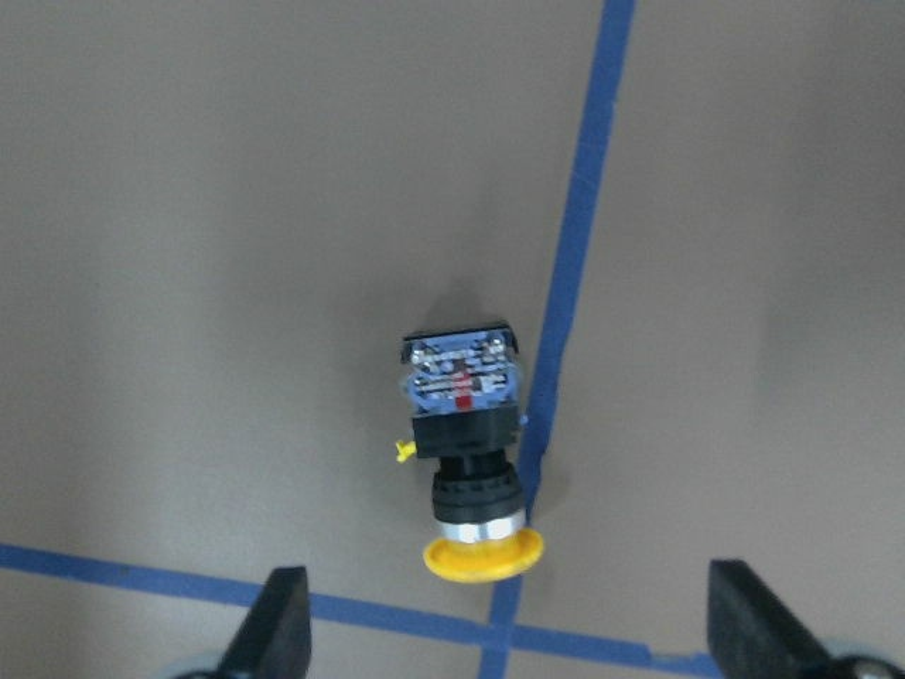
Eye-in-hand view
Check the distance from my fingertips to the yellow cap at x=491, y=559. I estimate 3.9 cm.
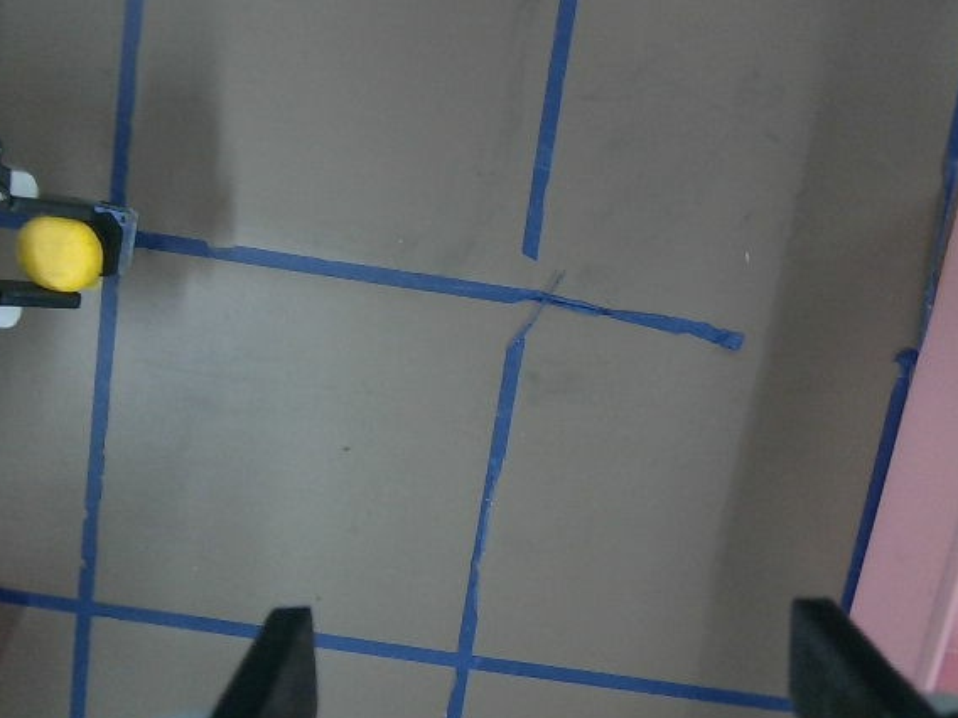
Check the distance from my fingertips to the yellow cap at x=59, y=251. I estimate 32.3 cm.
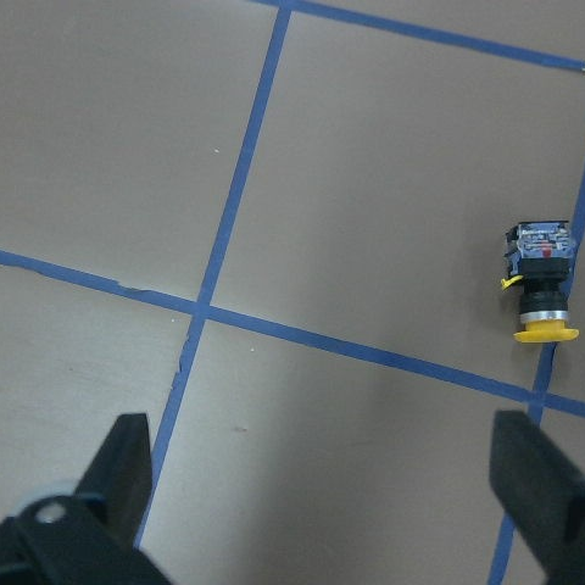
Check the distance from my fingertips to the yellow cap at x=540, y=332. I estimate 25.0 cm.
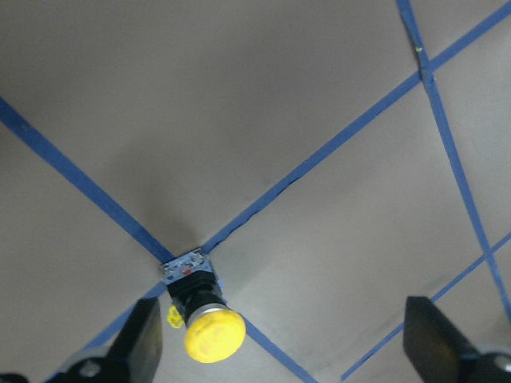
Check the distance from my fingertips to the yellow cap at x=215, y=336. I estimate 9.3 cm.
